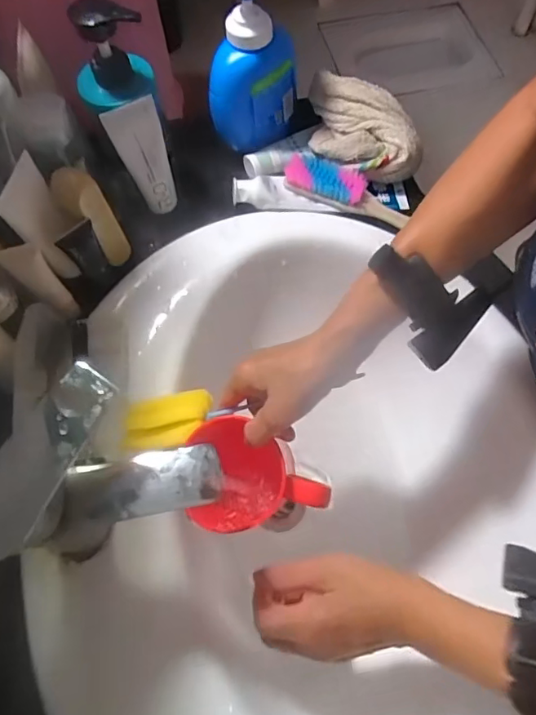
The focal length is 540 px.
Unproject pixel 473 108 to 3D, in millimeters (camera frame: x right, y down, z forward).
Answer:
(725, -879, 1716)

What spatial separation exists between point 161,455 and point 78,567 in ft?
0.485

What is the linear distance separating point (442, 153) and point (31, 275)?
1.634m

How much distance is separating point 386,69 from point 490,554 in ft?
5.844

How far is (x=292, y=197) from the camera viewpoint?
0.589m

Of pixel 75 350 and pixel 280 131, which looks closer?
pixel 75 350

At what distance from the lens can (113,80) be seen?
0.466m

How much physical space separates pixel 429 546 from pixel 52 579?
325 mm

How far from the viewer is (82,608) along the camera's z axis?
0.456m

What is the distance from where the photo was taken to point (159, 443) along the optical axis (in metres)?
0.476

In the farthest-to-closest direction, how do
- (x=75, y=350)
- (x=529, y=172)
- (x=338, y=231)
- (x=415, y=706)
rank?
(x=338, y=231) > (x=75, y=350) > (x=415, y=706) > (x=529, y=172)

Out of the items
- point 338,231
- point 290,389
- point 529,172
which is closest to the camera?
point 529,172

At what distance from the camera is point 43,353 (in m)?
0.477

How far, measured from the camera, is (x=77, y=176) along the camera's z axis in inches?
18.60

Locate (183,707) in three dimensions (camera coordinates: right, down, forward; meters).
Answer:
(-0.058, 0.247, 0.445)

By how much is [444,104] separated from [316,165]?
143.5cm

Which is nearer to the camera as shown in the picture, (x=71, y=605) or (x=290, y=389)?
(x=290, y=389)

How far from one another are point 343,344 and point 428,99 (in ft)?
5.472

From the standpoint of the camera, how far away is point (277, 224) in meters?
0.574

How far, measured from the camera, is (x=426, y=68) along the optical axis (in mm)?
1797

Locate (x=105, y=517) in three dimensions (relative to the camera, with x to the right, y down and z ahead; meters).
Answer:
(-0.104, 0.099, 0.380)

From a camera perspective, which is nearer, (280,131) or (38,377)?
(38,377)

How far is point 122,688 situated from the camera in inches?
17.42
